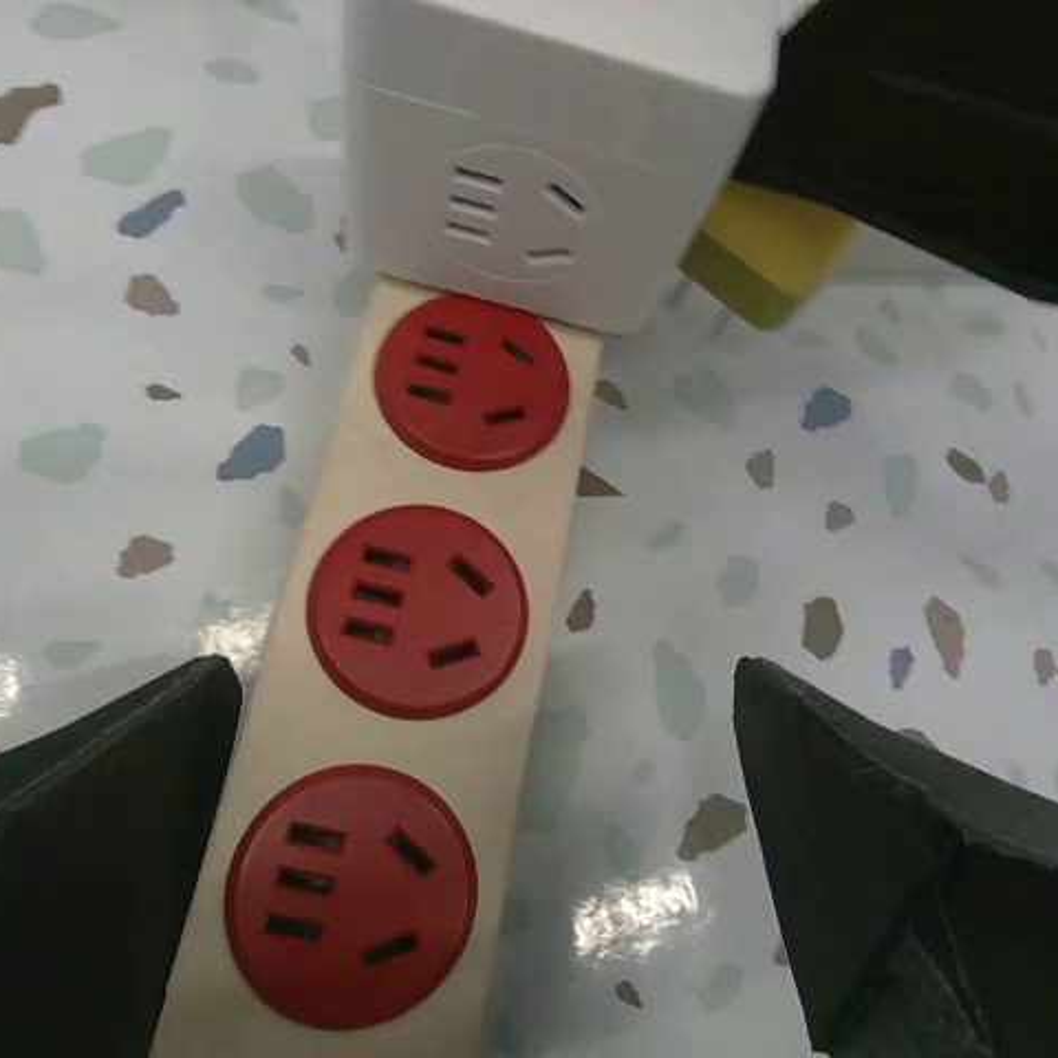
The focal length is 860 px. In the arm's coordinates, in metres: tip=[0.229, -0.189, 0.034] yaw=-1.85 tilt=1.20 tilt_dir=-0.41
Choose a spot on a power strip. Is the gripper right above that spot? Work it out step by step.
Power strip: at (433, 616)
Spot straight below the gripper: (482, 677)
Error right in the picture ~ -0.012 m
Error up in the picture ~ 0.007 m
Picture right, in the arm's axes = (cos(yaw), sin(yaw)) = (cos(-1.85), sin(-1.85)) = (-0.276, -0.961)
Picture up, in the arm's axes = (-sin(yaw), cos(yaw)) = (0.961, -0.276)
Move = error right * picture right + error up * picture up = -0.012 * (-0.276, -0.961) + 0.007 * (0.961, -0.276) = (0.010, 0.010) m
Target = tip + move = (0.229, -0.189) + (0.010, 0.010) = (0.239, -0.179) m
Distance to move = sqrt(0.010**2 + 0.010**2) = 0.014 m
Lined up (within 0.02 m)? 0.014 < 0.02, so yes
